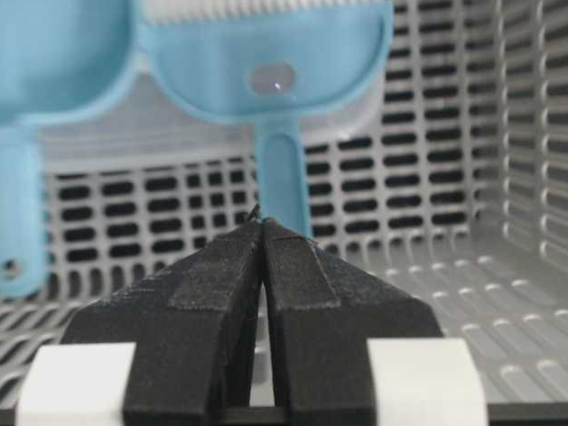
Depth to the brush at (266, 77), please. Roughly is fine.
29 cm.
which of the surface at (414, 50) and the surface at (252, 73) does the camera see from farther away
The surface at (414, 50).
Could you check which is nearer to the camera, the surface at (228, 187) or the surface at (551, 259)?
The surface at (551, 259).
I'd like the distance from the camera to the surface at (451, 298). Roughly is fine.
33 cm.
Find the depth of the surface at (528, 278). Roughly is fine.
34 cm.
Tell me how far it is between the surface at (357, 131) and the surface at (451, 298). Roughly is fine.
11 cm.
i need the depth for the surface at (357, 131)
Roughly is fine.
30 cm.
